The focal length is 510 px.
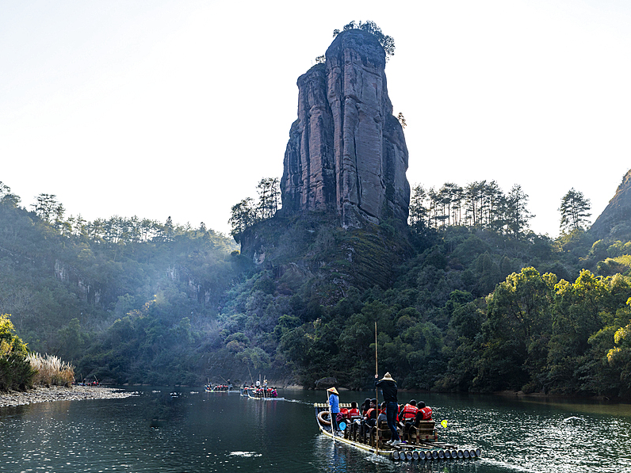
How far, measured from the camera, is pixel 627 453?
2186 cm

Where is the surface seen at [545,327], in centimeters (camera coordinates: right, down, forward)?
(2867, 1135, 6249)

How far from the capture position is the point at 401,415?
2265 centimetres

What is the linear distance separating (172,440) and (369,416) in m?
10.6

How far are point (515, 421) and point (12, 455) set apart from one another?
29.0 m

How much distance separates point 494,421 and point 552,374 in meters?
25.6

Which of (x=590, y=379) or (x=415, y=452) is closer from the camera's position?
(x=415, y=452)

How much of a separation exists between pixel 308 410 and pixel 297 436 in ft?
55.8

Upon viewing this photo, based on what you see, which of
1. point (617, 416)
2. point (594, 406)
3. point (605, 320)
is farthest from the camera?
point (605, 320)

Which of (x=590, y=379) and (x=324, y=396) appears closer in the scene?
(x=590, y=379)

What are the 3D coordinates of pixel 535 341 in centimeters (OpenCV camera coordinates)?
(2647, 1258, 6044)

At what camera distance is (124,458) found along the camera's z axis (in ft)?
71.1

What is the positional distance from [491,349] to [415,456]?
160 feet

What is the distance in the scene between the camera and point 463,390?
7054 cm

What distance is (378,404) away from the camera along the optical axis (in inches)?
983

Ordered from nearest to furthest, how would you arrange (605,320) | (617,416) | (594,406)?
1. (617,416)
2. (594,406)
3. (605,320)

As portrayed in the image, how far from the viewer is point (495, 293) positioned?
67.1m

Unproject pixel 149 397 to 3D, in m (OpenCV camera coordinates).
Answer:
(-19.89, 19.35, 62.63)

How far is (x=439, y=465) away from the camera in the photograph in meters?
19.5

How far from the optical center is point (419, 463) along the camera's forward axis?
64.7 feet

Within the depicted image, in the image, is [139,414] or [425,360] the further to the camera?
[425,360]

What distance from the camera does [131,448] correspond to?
24051mm

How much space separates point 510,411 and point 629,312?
19621 millimetres
